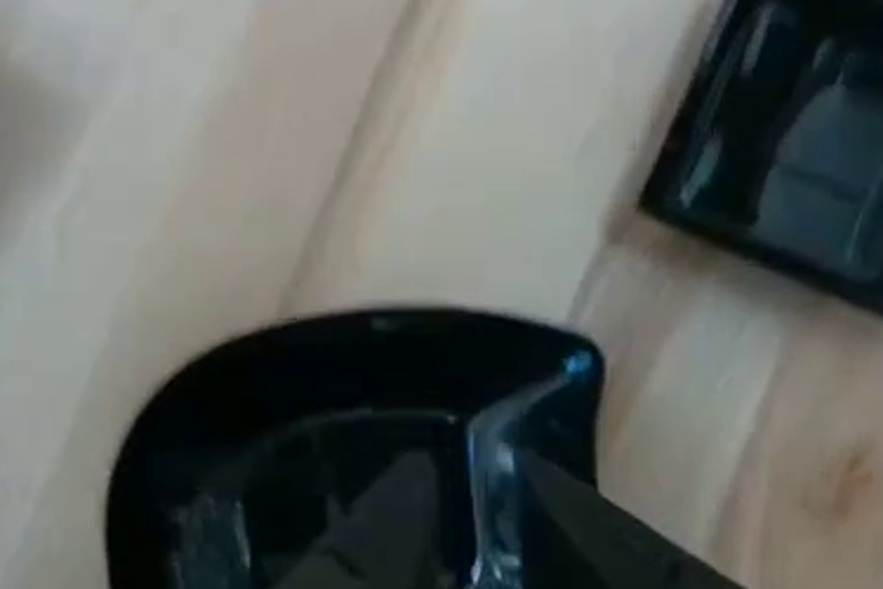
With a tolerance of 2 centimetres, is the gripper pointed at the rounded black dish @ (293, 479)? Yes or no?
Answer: no
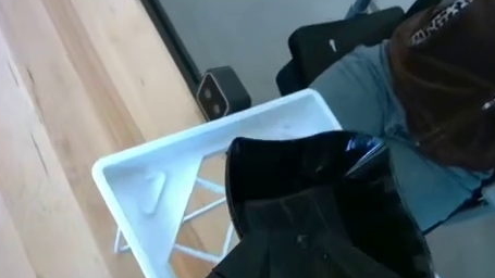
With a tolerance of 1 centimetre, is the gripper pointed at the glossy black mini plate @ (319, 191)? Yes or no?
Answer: no
